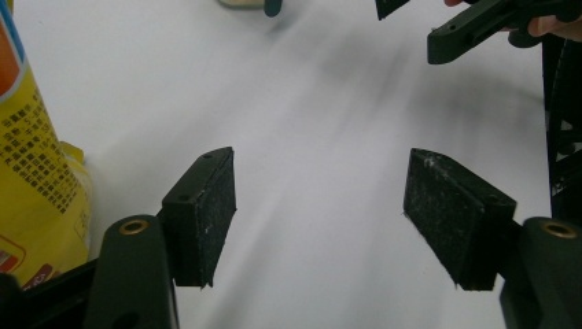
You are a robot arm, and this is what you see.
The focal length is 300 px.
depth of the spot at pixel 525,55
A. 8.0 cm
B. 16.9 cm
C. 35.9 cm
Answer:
C
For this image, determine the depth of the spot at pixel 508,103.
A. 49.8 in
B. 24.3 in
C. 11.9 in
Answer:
C
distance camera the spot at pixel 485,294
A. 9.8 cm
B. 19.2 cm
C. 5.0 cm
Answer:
B
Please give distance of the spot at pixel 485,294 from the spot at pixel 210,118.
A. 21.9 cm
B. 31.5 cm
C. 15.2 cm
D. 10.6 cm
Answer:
A
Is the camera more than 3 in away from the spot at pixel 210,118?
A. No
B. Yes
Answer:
B
